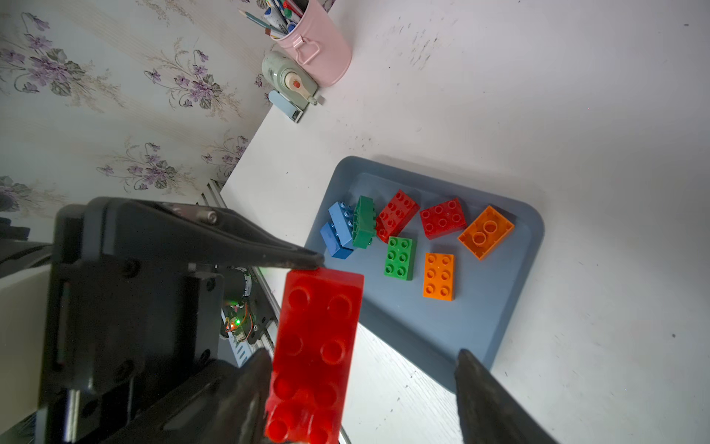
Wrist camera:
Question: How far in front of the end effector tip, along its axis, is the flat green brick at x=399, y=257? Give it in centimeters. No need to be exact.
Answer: 20

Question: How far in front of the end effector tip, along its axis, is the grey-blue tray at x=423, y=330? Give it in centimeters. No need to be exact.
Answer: 15

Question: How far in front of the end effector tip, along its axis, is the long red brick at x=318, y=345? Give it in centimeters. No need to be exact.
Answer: 1

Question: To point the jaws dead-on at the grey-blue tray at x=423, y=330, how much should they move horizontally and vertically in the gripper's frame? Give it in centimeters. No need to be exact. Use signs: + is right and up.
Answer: (8, -16)

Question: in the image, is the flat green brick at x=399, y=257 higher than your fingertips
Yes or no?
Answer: Yes.

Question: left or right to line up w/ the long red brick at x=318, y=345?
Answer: left

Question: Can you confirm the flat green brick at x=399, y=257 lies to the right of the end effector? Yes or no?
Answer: Yes.

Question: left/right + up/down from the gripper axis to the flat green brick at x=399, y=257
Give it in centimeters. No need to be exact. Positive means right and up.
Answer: (5, -9)

